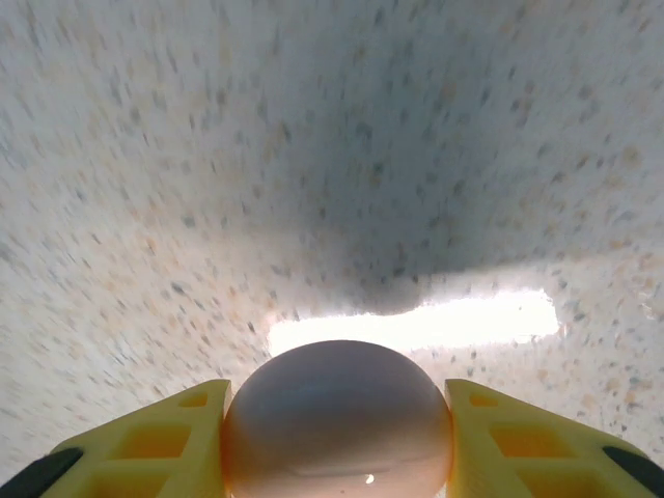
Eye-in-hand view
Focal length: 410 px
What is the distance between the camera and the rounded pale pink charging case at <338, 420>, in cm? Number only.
7.4
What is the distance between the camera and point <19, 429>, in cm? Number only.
19.4
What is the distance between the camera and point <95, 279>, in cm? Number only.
14.9
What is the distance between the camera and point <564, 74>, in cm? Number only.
9.5
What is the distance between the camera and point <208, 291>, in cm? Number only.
14.1
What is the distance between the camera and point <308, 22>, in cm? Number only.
10.2
